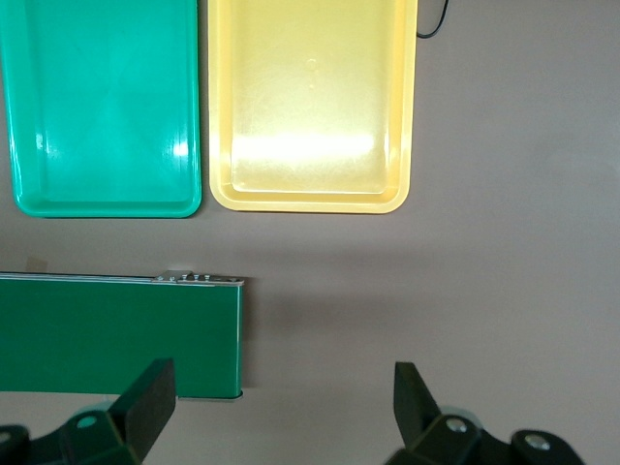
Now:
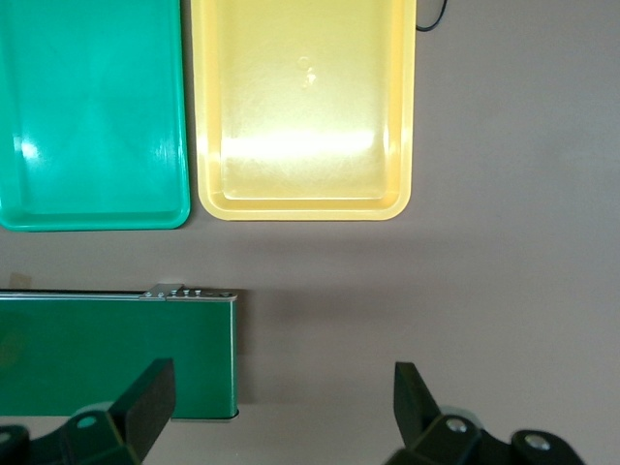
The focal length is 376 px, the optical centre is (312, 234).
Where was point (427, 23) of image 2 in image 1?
[427, 31]
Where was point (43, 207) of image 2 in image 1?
[60, 195]
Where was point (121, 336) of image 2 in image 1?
[133, 317]
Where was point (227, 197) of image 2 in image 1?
[236, 188]
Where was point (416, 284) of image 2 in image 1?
[412, 275]
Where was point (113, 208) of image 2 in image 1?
[128, 197]
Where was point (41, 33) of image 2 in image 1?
[65, 31]
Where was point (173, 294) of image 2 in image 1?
[184, 278]
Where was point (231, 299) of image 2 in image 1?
[238, 284]
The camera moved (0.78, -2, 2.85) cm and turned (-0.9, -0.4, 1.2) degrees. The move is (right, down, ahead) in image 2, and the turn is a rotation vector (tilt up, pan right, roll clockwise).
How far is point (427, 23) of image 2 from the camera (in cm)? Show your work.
In image 1: (427, 31)
Lens distortion: small
Without the rotation = (427, 31) rotated by (0.9, 0.4, -1.2) degrees = (427, 20)
Disparity in y = 20 - 23 = -3 px, too small to triangulate
Estimated depth ≈ 46.5 cm
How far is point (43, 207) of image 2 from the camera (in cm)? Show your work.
In image 1: (60, 195)
Lens distortion: small
Without the rotation = (60, 195) rotated by (0.9, 0.4, -1.2) degrees = (63, 194)
Disparity in x = 63 - 43 = 20 px
Pixels from centre = 63 - 312 = -249 px
Depth = (focal length × move right - pixels from centre × move ahead) / disparity = (376 × 0.78 - (-249) × 2.85) / 20 = (293.28 - (-709.65)) / 20 = 1002.93 / 20 = 50.1 cm
